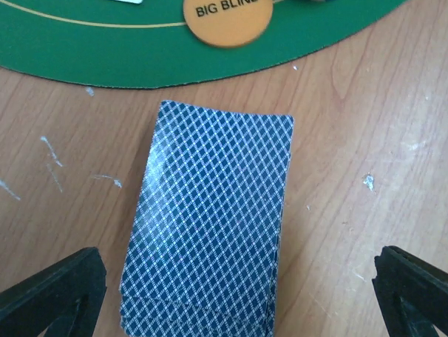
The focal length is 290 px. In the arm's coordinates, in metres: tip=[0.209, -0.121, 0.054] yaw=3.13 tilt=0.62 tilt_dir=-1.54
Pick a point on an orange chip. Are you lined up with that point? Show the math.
Orange chip: at (227, 14)
Spot straight below the gripper: (240, 256)
Offset right in the picture: about -0.007 m
Offset up in the picture: about 0.123 m
Picture right, in the arm's axes = (cos(yaw), sin(yaw)) = (cos(3.13), sin(3.13)) = (-1.000, 0.012)
Picture up, in the arm's axes = (-sin(yaw), cos(yaw)) = (-0.012, -1.000)
Move = offset right * picture right + offset up * picture up = -0.007 * (-1.000, 0.012) + 0.123 * (-0.012, -1.000) = (0.006, -0.123) m
Goal = tip + move = (0.209, -0.121) + (0.006, -0.123) = (0.215, -0.244) m
Distance to move = sqrt(0.006^2 + (-0.123)^2) = 0.123 m
Lined up (within 0.02 m)? 0.123 >= 0.02, so no
